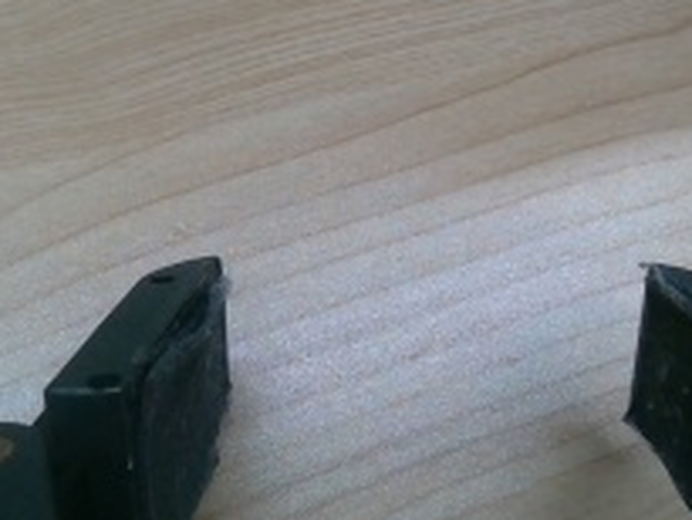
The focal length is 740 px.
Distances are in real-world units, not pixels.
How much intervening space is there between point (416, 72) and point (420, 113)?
0.036ft

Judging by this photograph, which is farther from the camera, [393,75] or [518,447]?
[393,75]

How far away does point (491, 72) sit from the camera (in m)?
0.15

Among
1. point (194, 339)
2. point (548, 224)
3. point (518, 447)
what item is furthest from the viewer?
point (548, 224)

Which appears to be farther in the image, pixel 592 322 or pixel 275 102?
pixel 275 102

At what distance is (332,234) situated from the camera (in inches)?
4.95

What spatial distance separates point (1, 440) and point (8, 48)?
0.335 feet

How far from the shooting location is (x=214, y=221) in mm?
125

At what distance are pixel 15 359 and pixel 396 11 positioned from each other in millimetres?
102

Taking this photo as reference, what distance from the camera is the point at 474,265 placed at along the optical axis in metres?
0.12

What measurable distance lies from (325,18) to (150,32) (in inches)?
1.41

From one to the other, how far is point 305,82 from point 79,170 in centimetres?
4.6

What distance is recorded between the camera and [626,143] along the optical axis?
14.2 cm

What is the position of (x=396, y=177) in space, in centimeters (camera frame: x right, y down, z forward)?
(0.9, -1.5, 13.3)

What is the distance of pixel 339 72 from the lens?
14.6 cm

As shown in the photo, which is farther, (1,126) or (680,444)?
(1,126)

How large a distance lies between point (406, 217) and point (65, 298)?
0.189 ft

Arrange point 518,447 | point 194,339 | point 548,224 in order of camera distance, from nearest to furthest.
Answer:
point 194,339 → point 518,447 → point 548,224

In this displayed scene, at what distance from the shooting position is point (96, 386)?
67mm

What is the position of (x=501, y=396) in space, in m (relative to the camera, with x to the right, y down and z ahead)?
(0.024, 0.021, 0.112)

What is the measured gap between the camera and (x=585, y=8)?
0.16m

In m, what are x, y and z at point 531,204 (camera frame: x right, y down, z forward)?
(0.034, -0.010, 0.133)

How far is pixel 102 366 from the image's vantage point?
7.0cm
